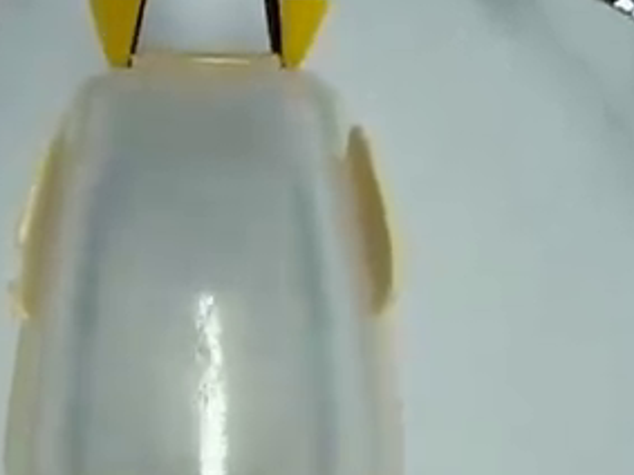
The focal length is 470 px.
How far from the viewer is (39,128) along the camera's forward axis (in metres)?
0.24

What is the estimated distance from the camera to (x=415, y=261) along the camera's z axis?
24.2 centimetres

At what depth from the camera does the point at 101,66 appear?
28.3 centimetres

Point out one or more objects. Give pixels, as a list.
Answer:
- container (204, 312)

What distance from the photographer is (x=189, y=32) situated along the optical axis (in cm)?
31.8

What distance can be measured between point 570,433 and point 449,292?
0.10 meters

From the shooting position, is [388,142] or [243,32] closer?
[388,142]

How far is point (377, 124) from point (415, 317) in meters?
0.13

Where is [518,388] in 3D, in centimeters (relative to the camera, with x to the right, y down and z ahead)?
(10.5, 6.9, 21.7)

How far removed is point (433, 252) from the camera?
0.25 meters

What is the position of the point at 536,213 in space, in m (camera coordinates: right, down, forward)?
(0.145, -0.021, 0.288)

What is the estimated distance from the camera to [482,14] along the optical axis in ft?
1.47

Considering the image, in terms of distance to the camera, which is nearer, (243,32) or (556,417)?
(556,417)

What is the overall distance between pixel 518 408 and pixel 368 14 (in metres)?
0.32

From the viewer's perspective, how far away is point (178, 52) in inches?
11.84

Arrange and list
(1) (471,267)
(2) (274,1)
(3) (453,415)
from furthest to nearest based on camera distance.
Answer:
1. (1) (471,267)
2. (3) (453,415)
3. (2) (274,1)

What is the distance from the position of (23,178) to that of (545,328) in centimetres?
29.8

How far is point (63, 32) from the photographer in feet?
1.00
